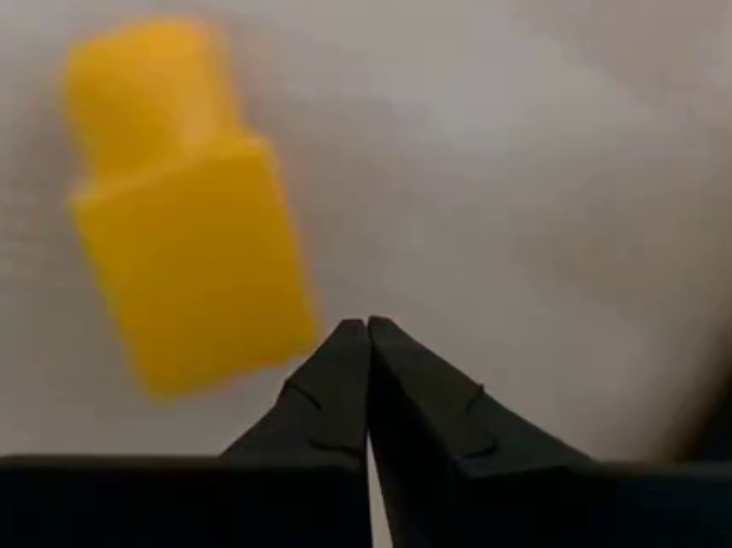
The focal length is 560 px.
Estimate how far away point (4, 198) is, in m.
0.105
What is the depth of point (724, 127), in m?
0.144
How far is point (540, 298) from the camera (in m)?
0.146
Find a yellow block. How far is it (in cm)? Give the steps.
Location: (179, 198)
Opposite edges: (81, 234), (275, 171)
Span in pixels = √((275 − 81)² + (234 − 171)²) = 204 px
Real span ≈ 3.5 cm
Depth = focal length × real span / span in pixels = 560 × 3.5 / 204 = 9.6 cm
